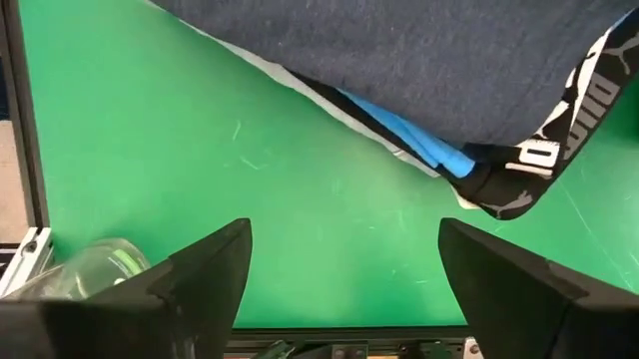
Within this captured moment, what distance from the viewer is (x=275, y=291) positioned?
12.59 inches

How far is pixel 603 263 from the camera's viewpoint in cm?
33.9

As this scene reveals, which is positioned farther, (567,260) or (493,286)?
(567,260)

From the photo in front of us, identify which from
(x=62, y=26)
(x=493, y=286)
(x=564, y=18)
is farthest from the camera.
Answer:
(x=62, y=26)

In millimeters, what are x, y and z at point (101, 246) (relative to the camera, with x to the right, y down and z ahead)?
(-198, 60, 291)

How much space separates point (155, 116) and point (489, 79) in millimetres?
258

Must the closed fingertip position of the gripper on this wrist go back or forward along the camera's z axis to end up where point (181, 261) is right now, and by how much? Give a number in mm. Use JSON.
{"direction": "back", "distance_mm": 37}

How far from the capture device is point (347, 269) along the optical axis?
1.053 feet

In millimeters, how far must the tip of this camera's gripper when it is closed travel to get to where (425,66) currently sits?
115

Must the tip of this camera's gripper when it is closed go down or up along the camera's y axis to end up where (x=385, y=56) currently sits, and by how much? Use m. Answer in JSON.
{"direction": "up", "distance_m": 0.086}

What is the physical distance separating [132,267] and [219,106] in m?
0.16

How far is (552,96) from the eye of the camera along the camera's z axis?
0.583 ft

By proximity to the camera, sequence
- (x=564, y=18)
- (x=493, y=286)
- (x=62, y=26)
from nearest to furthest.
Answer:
1. (x=493, y=286)
2. (x=564, y=18)
3. (x=62, y=26)

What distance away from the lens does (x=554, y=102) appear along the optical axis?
179 millimetres

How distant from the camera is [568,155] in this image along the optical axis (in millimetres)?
217

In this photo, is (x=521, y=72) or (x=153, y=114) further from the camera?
(x=153, y=114)

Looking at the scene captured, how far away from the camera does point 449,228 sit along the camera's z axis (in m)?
0.11

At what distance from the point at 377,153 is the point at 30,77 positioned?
30.3 centimetres

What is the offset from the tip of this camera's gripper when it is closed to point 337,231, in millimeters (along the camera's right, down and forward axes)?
(7, 31, 204)

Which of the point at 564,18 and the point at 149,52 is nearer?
the point at 564,18

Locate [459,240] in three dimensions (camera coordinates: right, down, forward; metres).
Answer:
(0.043, 0.018, 0.098)

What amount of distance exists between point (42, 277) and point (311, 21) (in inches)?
11.91

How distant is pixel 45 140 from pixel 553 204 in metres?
0.48

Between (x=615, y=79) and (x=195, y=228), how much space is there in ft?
1.12

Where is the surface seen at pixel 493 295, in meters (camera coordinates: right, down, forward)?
(0.045, 0.030, 0.083)

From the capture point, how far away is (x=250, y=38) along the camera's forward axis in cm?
17.6

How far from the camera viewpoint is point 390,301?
33.1cm
